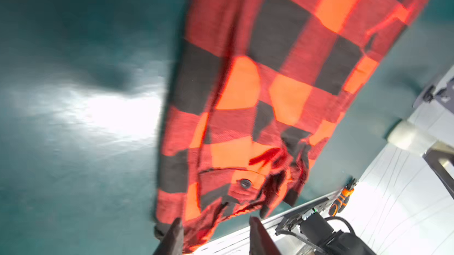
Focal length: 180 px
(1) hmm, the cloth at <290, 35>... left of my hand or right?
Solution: Right.
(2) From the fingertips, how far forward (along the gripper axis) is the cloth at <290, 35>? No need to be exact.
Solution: Approx. 7 centimetres.
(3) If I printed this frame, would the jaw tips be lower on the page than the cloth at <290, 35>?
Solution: Yes.
